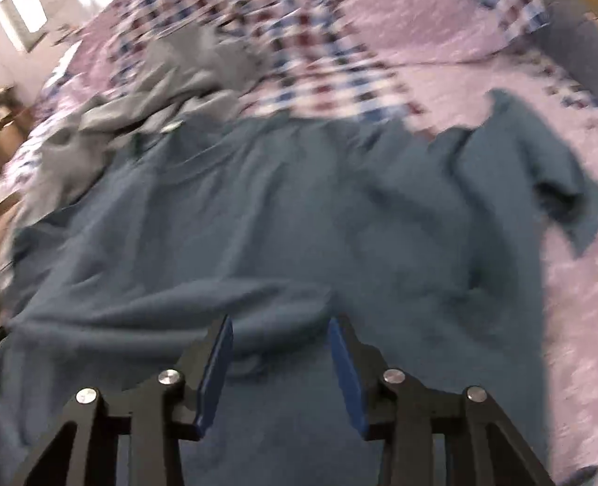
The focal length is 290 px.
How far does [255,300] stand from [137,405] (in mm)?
117

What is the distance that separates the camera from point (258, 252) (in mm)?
196

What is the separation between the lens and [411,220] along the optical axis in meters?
0.162

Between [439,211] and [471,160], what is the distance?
7.0cm

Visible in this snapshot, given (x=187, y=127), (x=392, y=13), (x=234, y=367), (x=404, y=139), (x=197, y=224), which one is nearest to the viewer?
(x=234, y=367)

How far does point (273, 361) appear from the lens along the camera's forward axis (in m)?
0.149

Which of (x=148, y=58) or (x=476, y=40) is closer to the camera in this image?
(x=476, y=40)

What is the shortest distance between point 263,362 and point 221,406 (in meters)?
0.035

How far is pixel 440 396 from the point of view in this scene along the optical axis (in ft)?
0.233

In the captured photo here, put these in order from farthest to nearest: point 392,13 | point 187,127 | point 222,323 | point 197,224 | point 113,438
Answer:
point 392,13 > point 187,127 > point 197,224 > point 222,323 > point 113,438

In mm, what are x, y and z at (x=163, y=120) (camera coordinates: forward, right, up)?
(348, -189, 175)

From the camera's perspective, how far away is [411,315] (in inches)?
5.55

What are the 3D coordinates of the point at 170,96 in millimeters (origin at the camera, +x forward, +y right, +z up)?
(367, -192, 225)

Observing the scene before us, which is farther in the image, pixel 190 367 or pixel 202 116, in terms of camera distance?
pixel 202 116

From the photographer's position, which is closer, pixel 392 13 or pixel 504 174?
pixel 504 174

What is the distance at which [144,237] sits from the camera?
0.219 meters

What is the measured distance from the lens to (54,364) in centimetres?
14.9

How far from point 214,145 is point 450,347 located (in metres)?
0.263

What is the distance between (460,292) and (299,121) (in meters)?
0.232

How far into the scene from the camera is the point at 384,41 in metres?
0.379

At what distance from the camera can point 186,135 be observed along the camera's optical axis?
26.7cm

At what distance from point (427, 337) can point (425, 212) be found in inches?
2.71

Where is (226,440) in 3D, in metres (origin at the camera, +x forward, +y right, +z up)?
(0.123, -0.037, -0.105)
